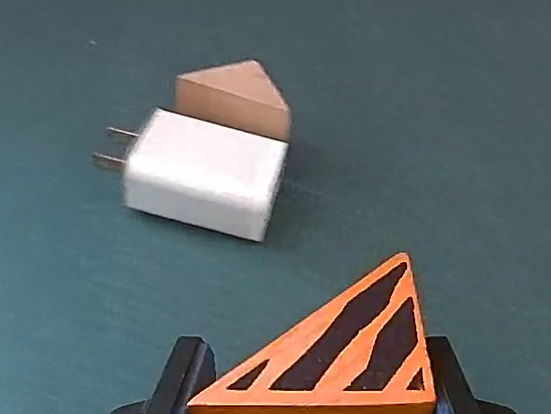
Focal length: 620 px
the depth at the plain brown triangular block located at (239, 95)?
Roughly 19.0 centimeters.
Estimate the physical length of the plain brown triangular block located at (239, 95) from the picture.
Roughly 3.7 centimeters.
